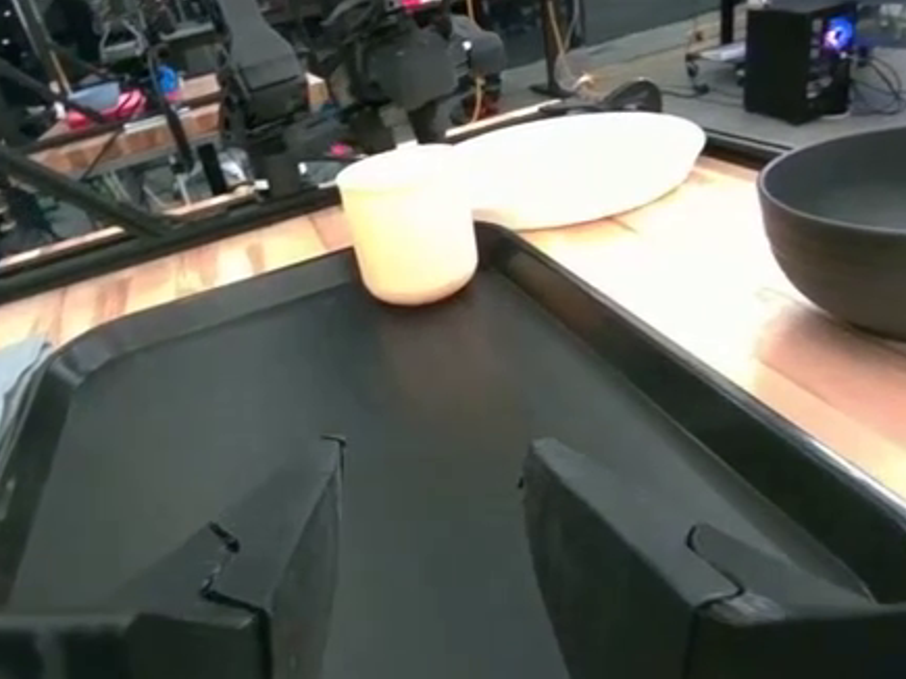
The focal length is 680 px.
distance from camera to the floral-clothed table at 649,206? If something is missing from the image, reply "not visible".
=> not visible
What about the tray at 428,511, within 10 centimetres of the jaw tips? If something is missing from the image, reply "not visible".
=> No
